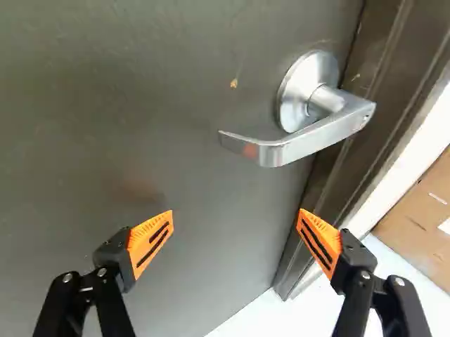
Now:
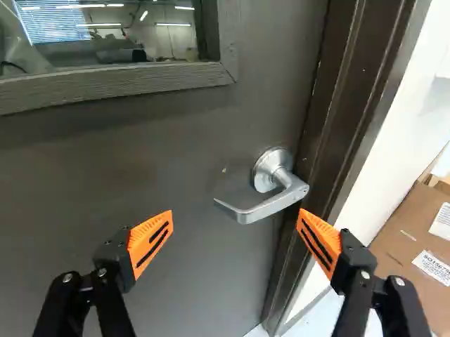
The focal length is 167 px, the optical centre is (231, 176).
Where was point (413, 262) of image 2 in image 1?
[440, 227]
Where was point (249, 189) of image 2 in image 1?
[273, 126]
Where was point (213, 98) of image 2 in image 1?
out of view
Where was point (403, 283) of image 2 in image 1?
on the gripper
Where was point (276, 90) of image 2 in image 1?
out of view
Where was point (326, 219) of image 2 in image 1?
[376, 170]
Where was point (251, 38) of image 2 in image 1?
out of view
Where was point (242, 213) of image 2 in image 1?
[266, 146]
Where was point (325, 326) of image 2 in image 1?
hidden
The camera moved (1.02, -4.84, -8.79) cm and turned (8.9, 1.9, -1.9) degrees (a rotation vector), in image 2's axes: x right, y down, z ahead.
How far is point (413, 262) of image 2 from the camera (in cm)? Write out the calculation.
Same point in image 1: (440, 227)
Lens distortion: too large to triangulate
Depth by eye: about 78.2 cm
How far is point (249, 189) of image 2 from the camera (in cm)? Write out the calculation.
Same point in image 1: (273, 126)
Lens distortion: small
Corrected for the turn = (273, 126) rotated by (-8.9, -1.9, 1.9) degrees = (267, 155)
Disparity in y = 155 - 189 = -34 px
Pixels from centre = 155 - 176 = -21 px
Depth = (focal length * move down - pixels from centre * move ahead) / disparity = (167 * (-4.84) - (-21) * (-8.79)) / (-34) = (-808.28 - 184.59) / (-34) = -992.87 / (-34) = 29.2 cm
